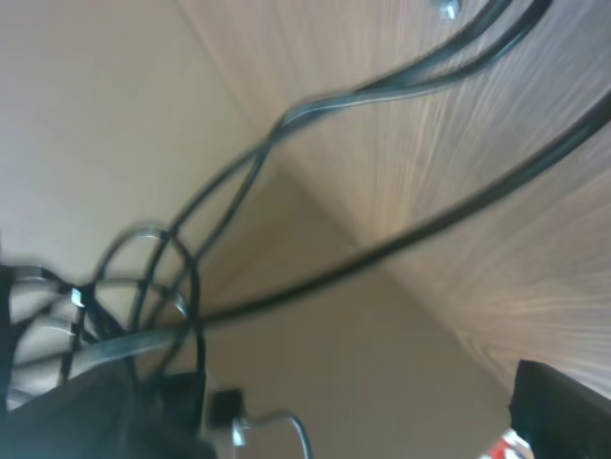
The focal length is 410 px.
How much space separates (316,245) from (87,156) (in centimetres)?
54.5

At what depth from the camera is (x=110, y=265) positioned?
83.7 cm

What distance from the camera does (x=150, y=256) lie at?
915 millimetres

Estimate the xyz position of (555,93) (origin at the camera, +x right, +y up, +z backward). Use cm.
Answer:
(10.0, 5.4, -15.8)

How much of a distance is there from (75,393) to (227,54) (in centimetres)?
53.4

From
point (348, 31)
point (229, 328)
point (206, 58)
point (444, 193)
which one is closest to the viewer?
point (348, 31)

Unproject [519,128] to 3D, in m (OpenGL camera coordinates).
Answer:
(0.103, 0.048, -0.191)

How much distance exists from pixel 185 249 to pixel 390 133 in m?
0.763

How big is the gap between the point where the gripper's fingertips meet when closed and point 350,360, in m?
0.880

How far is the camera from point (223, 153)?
827mm

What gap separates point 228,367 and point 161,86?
644 mm

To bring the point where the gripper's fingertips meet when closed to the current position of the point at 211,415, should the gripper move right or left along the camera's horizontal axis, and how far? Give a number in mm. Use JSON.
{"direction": "left", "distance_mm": 59}

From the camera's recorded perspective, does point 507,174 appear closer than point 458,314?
Yes

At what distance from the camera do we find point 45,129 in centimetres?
53.3

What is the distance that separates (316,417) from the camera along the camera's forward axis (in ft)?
3.002

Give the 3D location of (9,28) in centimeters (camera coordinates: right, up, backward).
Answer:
(-29.6, 20.1, -42.7)

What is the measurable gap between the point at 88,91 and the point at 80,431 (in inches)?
21.91

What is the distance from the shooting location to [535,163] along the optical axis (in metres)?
0.202

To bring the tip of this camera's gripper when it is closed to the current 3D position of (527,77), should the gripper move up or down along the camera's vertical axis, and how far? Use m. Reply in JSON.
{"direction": "up", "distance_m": 0.097}

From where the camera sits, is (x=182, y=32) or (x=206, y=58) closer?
(x=182, y=32)

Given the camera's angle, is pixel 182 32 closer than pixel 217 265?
Yes

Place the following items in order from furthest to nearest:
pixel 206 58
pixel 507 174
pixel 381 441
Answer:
pixel 381 441, pixel 206 58, pixel 507 174

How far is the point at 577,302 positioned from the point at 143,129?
606 millimetres

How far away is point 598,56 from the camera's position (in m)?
0.132

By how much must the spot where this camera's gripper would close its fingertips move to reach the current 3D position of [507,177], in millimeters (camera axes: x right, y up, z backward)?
(112, 65, -138)

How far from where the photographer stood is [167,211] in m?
0.834

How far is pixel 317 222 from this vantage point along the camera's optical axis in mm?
1018
